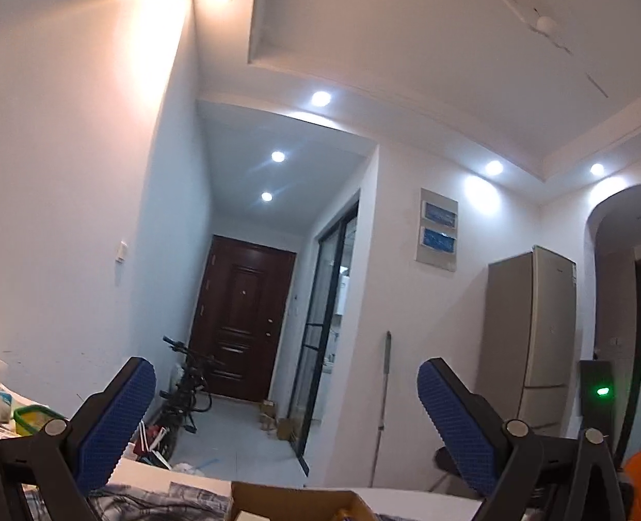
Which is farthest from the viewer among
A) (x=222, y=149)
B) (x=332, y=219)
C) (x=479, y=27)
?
(x=332, y=219)

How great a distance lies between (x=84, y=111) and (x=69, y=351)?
843 mm

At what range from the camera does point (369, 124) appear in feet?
6.545

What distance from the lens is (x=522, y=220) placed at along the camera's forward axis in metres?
2.290

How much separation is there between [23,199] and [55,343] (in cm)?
52.1

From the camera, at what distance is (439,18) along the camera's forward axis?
120.0cm

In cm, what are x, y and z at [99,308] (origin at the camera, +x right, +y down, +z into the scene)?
(-93.5, 20.3, 110.1)

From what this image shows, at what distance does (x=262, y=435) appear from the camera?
281.1 cm

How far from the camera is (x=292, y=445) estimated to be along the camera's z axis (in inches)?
104.22

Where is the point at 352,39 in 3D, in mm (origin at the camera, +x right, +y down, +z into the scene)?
(211, -1229, 1456)

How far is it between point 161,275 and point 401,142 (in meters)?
1.944

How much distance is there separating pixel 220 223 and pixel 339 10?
3470mm

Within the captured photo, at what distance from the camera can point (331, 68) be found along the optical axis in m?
1.666

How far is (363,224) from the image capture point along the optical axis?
6.765ft

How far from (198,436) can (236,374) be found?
1.662m

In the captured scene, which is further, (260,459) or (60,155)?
(260,459)

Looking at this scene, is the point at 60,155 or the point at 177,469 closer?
the point at 60,155

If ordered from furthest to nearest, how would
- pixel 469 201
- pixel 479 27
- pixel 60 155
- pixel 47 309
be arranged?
1. pixel 469 201
2. pixel 479 27
3. pixel 47 309
4. pixel 60 155

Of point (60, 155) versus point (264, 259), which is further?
point (264, 259)

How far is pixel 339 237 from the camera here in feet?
9.567

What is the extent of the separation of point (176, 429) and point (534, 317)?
2362mm

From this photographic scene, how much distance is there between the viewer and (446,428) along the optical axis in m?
0.087

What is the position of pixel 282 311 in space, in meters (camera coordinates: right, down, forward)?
(-0.521, 0.708, 4.341)
